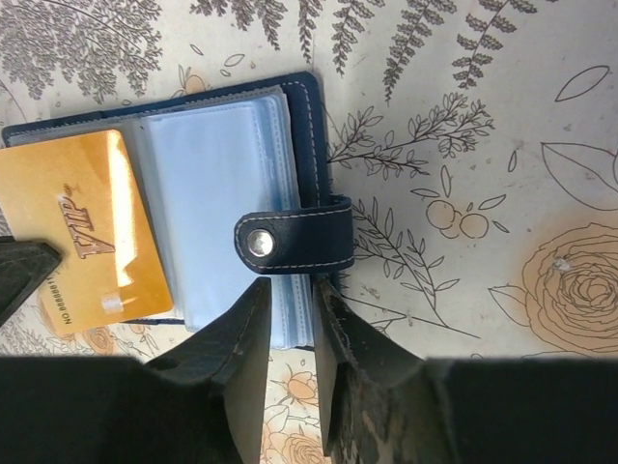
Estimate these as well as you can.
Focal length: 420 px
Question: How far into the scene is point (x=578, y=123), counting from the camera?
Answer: Roughly 11.1 cm from the viewpoint.

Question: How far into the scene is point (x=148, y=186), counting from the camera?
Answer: Roughly 17.1 cm from the viewpoint.

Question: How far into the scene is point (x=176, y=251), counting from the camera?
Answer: Roughly 17.6 cm from the viewpoint.

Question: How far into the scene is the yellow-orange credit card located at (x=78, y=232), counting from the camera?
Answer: Roughly 17.1 cm from the viewpoint.

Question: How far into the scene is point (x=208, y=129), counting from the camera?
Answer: Roughly 15.2 cm from the viewpoint.

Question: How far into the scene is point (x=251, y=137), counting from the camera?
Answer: Roughly 14.5 cm from the viewpoint.

